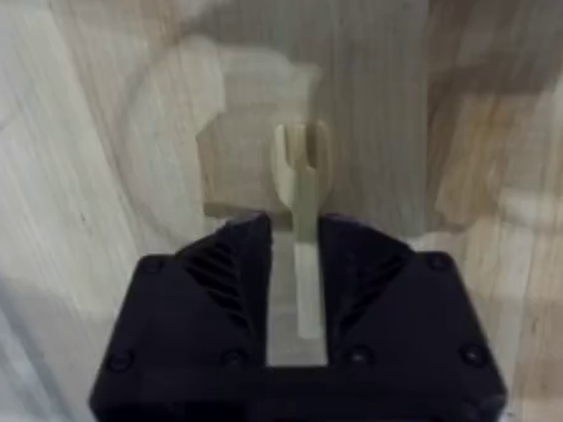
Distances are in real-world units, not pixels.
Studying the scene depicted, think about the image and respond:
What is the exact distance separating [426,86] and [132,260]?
158mm

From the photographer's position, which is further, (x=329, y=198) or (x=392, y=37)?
(x=329, y=198)

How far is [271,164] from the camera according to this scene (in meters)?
0.198

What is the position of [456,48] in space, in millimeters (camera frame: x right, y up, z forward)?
(64, 59, 165)

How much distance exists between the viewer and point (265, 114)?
0.609 ft

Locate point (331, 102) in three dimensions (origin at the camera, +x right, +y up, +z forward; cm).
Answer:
(2.0, 4.3, 18.0)

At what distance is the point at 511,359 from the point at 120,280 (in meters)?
0.202

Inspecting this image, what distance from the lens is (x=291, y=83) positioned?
17.8 cm

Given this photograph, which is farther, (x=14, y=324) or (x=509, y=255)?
(x=14, y=324)

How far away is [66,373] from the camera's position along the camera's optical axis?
27.8 centimetres

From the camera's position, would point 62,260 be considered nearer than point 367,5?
No

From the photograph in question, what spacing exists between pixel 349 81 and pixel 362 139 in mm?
24

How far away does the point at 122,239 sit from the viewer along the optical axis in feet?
0.738

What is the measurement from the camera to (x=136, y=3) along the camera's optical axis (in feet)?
0.561

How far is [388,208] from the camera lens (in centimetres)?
19.9

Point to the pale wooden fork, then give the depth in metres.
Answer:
(297,193), 0.206 metres

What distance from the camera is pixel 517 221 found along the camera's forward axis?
0.195 m

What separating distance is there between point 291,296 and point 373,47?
12.5 cm
